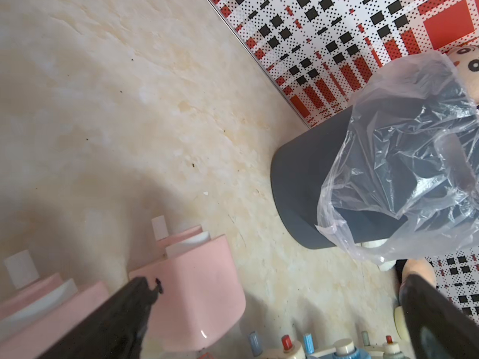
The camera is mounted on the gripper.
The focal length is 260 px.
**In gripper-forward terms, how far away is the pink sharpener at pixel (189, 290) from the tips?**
Approx. 57mm.

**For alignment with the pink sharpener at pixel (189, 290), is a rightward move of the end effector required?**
No.

